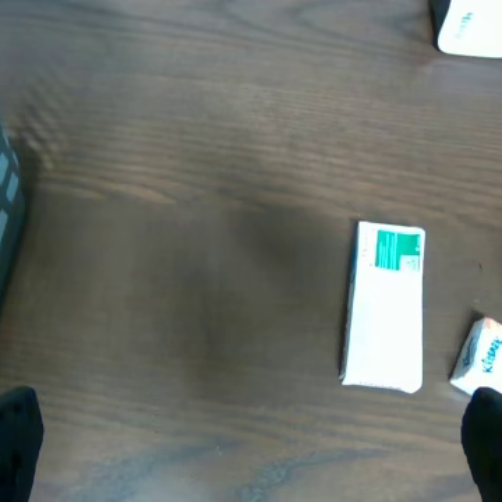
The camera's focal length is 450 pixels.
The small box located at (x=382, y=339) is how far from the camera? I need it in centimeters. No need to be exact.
I'd say 31 cm.
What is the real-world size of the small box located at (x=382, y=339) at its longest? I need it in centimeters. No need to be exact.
Maybe 12 cm.
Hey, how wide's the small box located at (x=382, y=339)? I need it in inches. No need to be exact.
It's about 2 in across.
